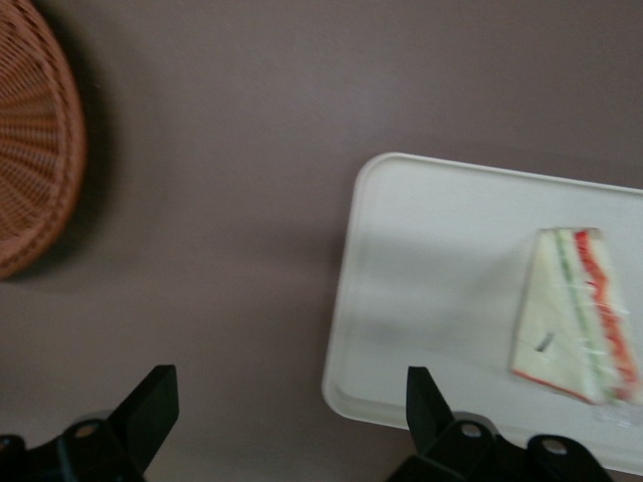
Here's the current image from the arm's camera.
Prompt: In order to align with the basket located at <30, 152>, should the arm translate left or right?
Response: left

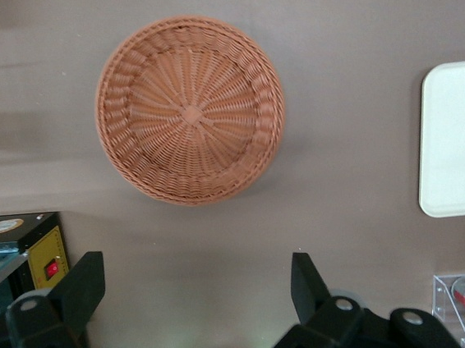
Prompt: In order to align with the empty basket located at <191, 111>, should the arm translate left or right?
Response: left

